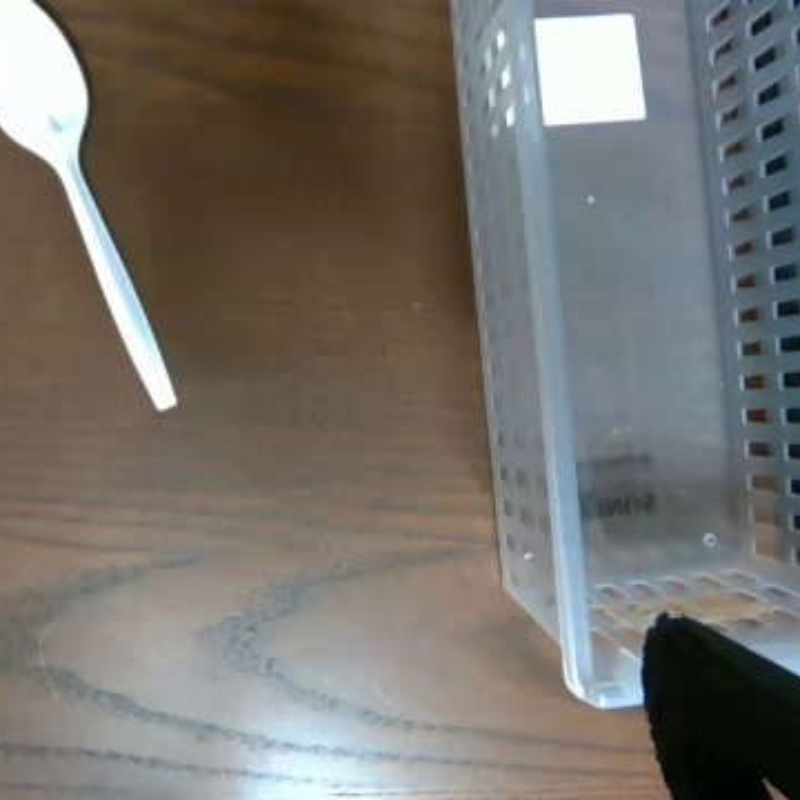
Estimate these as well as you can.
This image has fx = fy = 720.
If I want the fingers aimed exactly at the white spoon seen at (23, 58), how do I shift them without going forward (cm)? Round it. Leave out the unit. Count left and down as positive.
+11, -7
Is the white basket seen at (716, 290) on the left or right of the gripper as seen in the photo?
right
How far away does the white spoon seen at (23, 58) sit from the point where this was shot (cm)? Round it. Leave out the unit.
28
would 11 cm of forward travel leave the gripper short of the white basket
Yes
